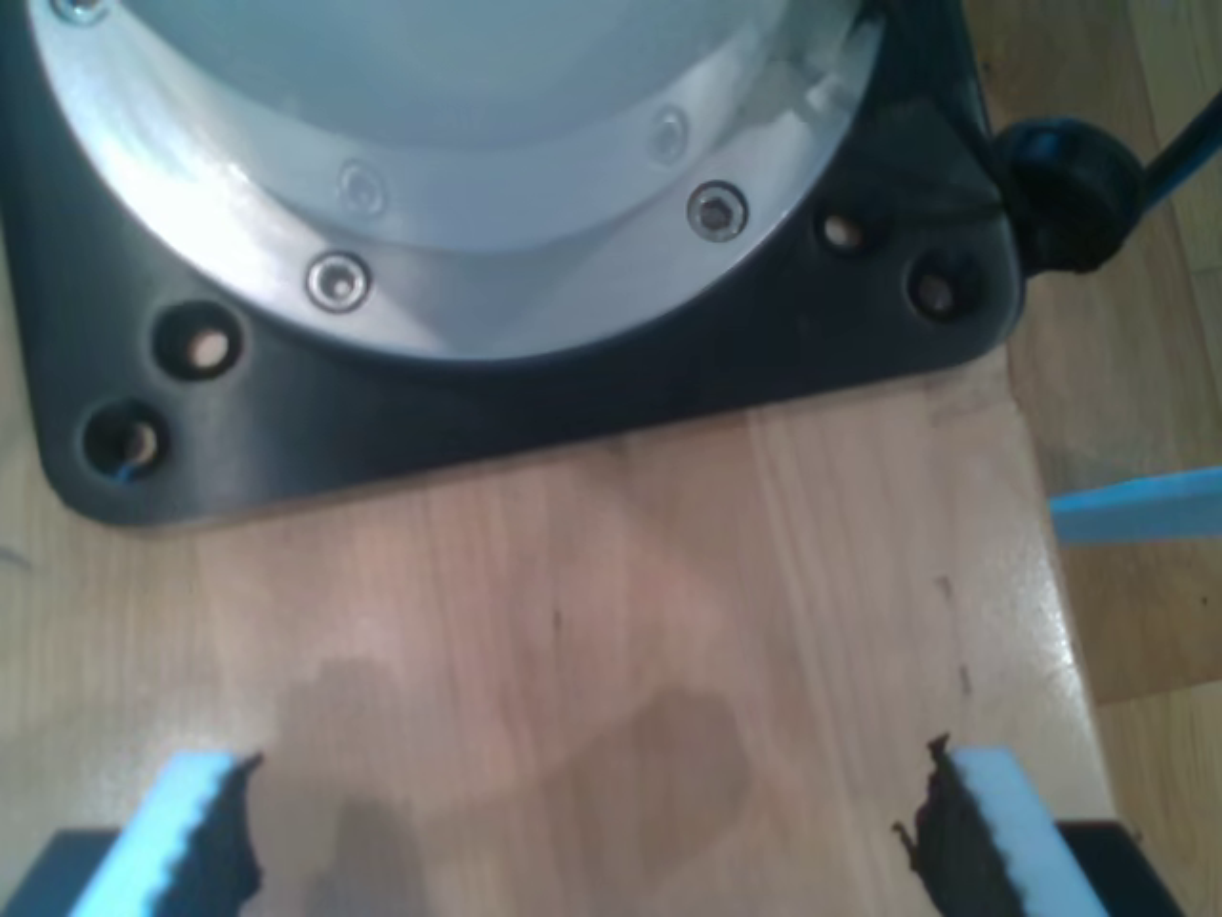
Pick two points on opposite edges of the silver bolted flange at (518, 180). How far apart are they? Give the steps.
Actual span ≈ 9.5 cm
Endpoints: (105, 180), (814, 180)
Apparent span = 814 − 105 = 709 px
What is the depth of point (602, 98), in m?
0.09
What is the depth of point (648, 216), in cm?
13.0
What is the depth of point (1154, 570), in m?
0.94
